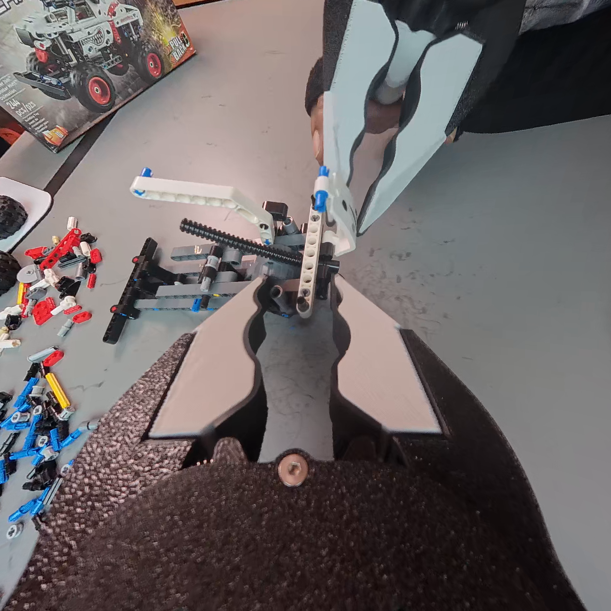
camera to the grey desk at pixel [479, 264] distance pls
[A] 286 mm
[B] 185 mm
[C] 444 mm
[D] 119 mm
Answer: B
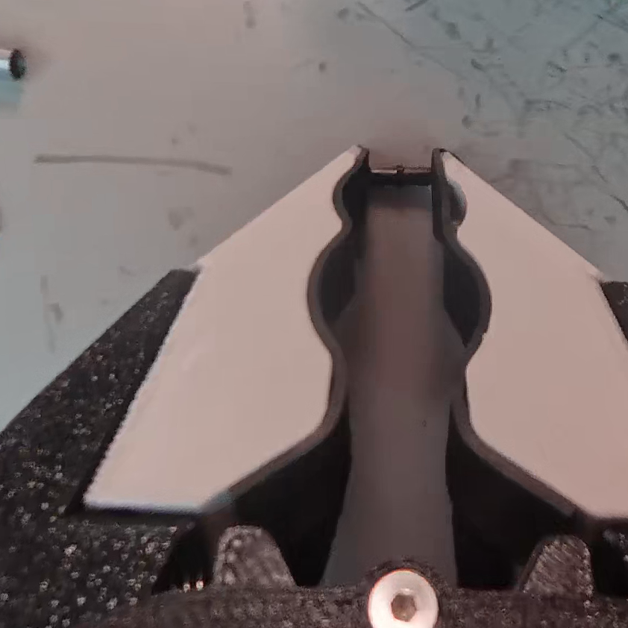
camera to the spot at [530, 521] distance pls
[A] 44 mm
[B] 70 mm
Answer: B
